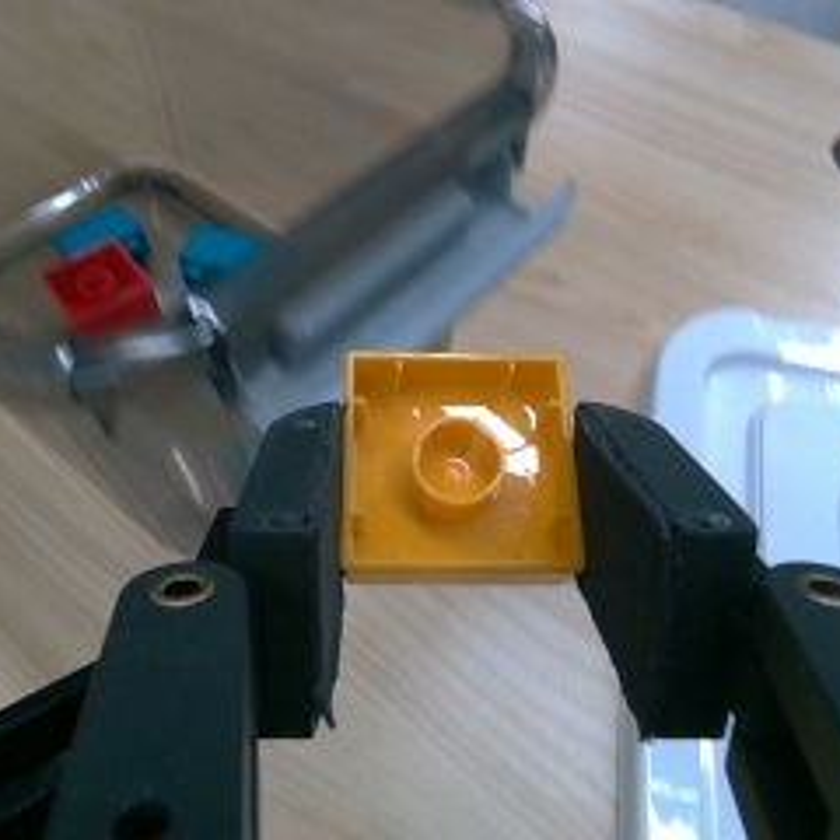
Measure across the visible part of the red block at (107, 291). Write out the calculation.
True size ≈ 3.3 cm
Edges: (65, 310), (145, 275)
Size in pixels = √((145 - 65)² + (310 - 275)²) = 87 px
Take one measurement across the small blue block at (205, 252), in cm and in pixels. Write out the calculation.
True size ≈ 2.8 cm
Edges: (181, 265), (243, 234)
Size in pixels = √((243 - 181)² + (265 - 234)²) = 69 px
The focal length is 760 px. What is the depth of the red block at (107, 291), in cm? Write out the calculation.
Distance = focal length · true size / size in pixels = 760 · 3.3 / 87 = 28.8 cm
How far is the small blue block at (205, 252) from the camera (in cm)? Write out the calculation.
Distance = focal length · true size / size in pixels = 760 · 2.8 / 69 = 30.8 cm
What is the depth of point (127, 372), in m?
0.130
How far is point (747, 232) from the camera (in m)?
0.331
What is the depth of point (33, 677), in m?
0.227
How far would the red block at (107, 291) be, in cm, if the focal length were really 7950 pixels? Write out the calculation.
Distance = focal length · true size / size in pixels = 7950 · 3.3 / 87 = 301.6 cm
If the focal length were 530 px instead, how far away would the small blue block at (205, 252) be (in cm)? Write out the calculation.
Distance = focal length · true size / size in pixels = 530 · 2.8 / 69 = 21.5 cm
